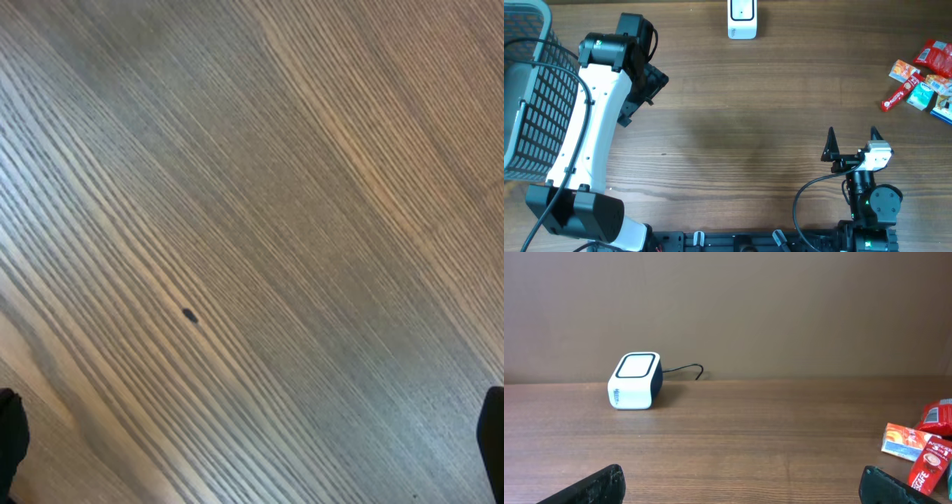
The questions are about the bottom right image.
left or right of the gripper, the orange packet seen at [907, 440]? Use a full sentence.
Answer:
With the gripper as reference, the orange packet seen at [907, 440] sits to the right.
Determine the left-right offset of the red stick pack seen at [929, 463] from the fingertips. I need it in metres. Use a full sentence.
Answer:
The horizontal offset in the image from the tool tip to the red stick pack seen at [929, 463] is 0.243 m to the right.
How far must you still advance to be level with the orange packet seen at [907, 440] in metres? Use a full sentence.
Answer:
Measured along the approach axis, the fingertips are short of the orange packet seen at [907, 440] by 0.225 m.
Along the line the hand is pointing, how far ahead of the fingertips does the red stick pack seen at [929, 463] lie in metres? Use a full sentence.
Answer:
Looking down the gripper's axis, the fingertips are behind the red stick pack seen at [929, 463] by 0.176 m.
